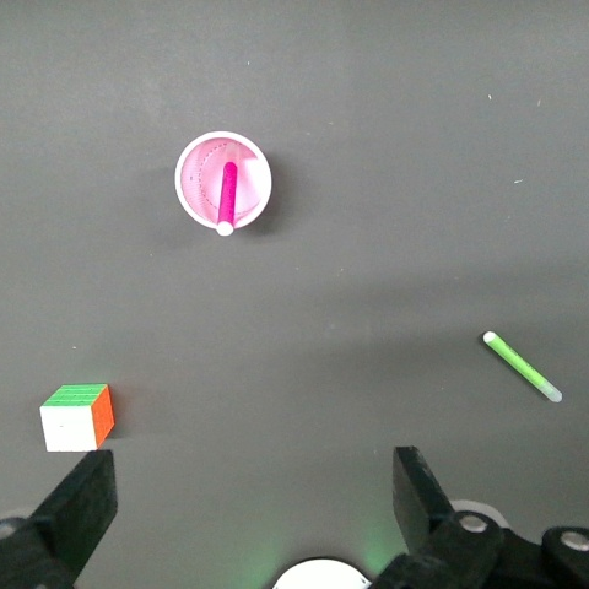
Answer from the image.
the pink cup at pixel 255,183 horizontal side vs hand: left
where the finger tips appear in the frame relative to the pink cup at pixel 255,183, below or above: below
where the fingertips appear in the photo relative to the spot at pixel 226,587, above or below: above
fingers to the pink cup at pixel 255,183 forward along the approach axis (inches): 15.1
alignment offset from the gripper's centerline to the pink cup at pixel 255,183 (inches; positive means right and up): -1.0, 6.3
